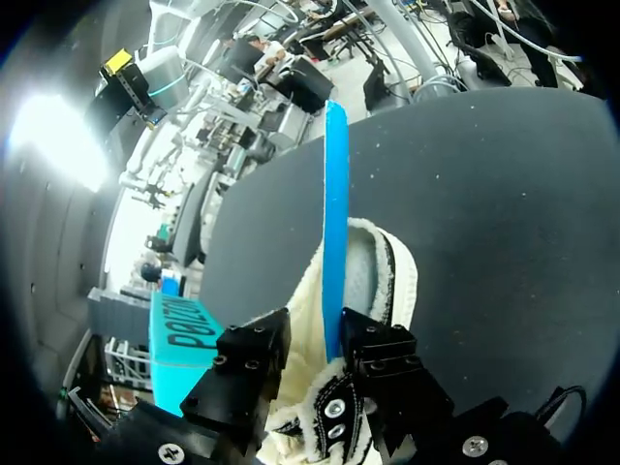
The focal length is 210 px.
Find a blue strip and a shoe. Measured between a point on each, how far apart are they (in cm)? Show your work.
Blue strip: at (336, 130), depth ~ 9.1 cm
Shoe: at (320, 396), depth ~ 8.6 cm
Difference in the image plane ~ 13.8 cm
Depth difference = 9.1 - 8.6 = 0.5 cm
Straight-line distance = sqrt(difference in the image plane**2 + depth difference**2) = sqrt(13.8**2 + 0.5**2) = 13.8 cm
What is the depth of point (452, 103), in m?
0.152
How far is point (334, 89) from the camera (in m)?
1.862
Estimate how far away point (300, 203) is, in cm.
29.0
